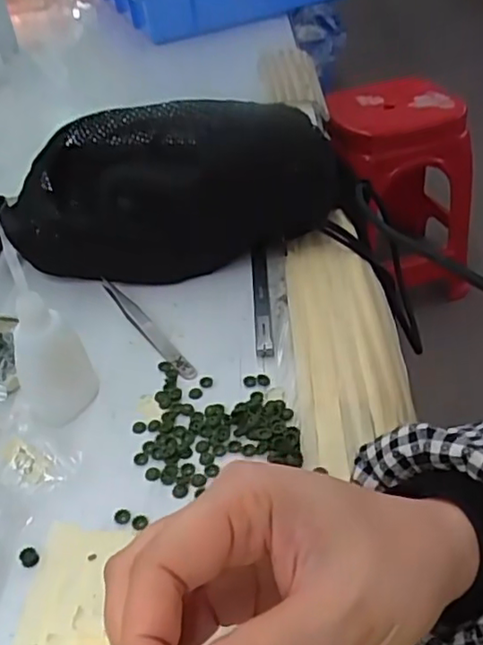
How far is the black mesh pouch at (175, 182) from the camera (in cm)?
45.7
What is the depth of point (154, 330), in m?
0.42
